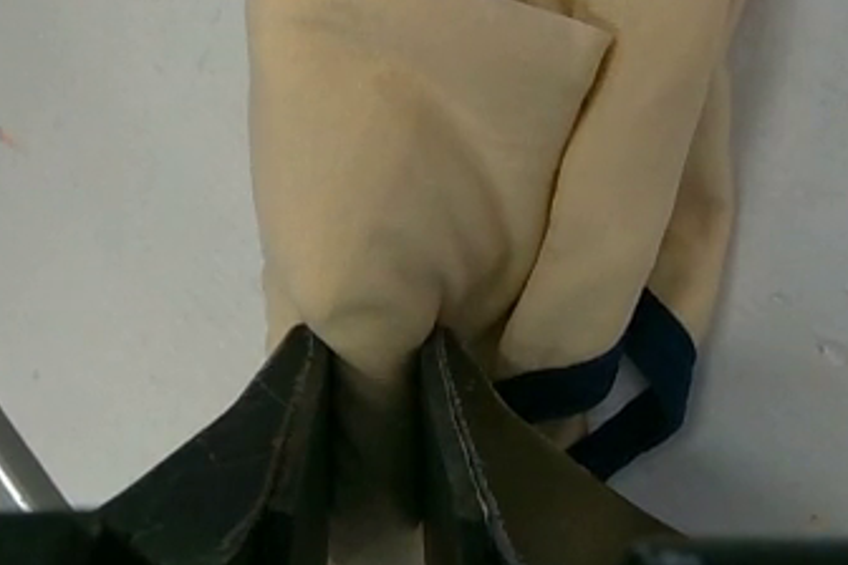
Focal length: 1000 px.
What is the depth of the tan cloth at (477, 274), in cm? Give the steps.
Real size: about 6.1 cm
Opposite edges: (266, 279), (721, 269)
Apparent size = sqrt((721 - 266)^2 + (279 - 269)^2) = 455 px
Depth = focal length * real size / apparent size = 1000 * 6.1 / 455 = 13.4 cm
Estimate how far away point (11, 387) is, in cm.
22.7
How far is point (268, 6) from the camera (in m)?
0.12
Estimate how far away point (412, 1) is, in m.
0.12
